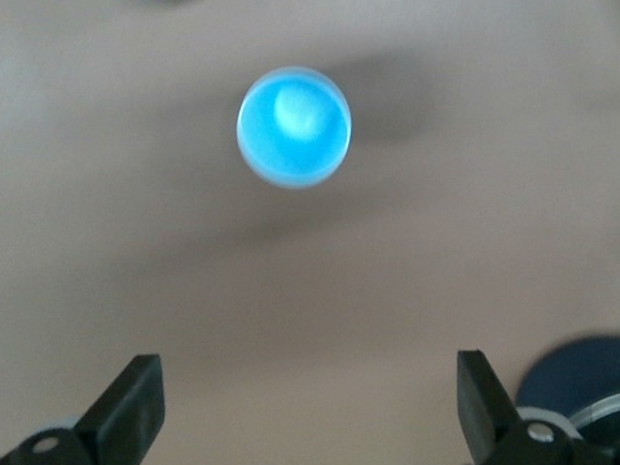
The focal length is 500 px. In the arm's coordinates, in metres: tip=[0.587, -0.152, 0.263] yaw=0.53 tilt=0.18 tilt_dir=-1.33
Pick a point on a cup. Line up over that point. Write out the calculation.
Cup: pixel (294, 115)
Going straight down, the gripper lands at: (345, 153)
Error right in the image ≈ -0.040 m
Error up in the image ≈ 0.034 m
Image right, in the arm's axes = (cos(yaw), sin(yaw)) = (cos(0.53), sin(0.53)) = (0.863, 0.506)
Image up, in the arm's axes = (-sin(yaw), cos(yaw)) = (-0.506, 0.863)
Move = error right * image right + error up * image up = -0.040 * (0.863, 0.506) + 0.034 * (-0.506, 0.863) = (-0.052, 0.009) m
Goal = tip + move = (0.587, -0.152) + (-0.052, 0.009) = (0.535, -0.143) m
Distance to move = sqrt((-0.052)^2 + 0.009^2) = 0.053 m
Lined up to begin with (within 0.02 m)? 0.053 >= 0.02, so no
